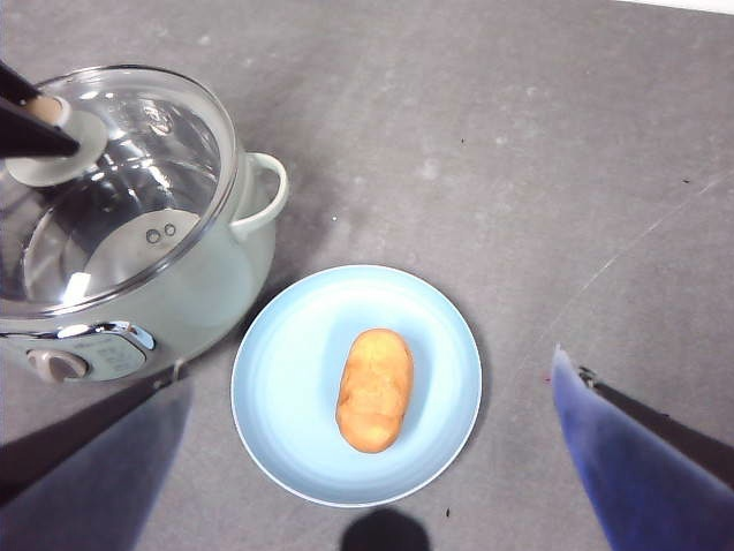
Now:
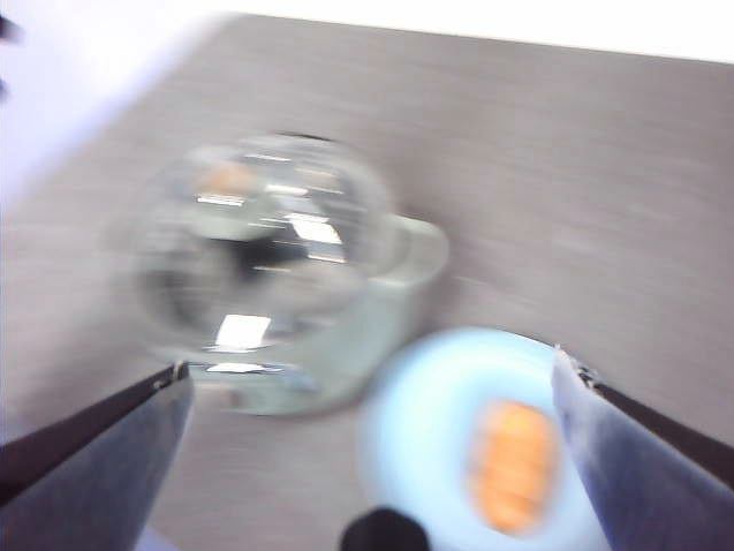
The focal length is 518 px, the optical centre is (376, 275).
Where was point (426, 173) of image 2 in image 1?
[282, 113]
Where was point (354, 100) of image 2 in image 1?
[198, 32]
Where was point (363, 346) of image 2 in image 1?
[216, 296]
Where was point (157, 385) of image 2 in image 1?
on the gripper
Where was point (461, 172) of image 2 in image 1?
[318, 112]
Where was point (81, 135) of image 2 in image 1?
out of view
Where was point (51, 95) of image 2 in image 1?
out of view
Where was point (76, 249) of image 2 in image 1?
out of view
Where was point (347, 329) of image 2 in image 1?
[194, 278]
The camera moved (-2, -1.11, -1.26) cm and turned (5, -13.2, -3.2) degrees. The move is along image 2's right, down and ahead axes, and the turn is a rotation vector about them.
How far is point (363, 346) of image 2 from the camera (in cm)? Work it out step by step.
Match in image 1: (216, 296)
Lens distortion: small
Without the rotation = (216, 296) rotated by (-5, 13.2, 3.2) degrees = (337, 334)
Disparity in x = 337 - 363 = -26 px
Pixels from centre = 337 - 376 = -39 px
Depth = (focal length * move right - pixels from centre * move ahead) / disparity = (518 * (-2) - (-39) * (-1.26)) / (-26) = (-1036 - 49.14) / (-26) = -1085.14 / (-26) = 41.7 cm
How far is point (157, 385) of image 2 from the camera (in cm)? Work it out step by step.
Match in image 1: it moves with the camera, so can't triangulate
Depth: about 9.6 cm
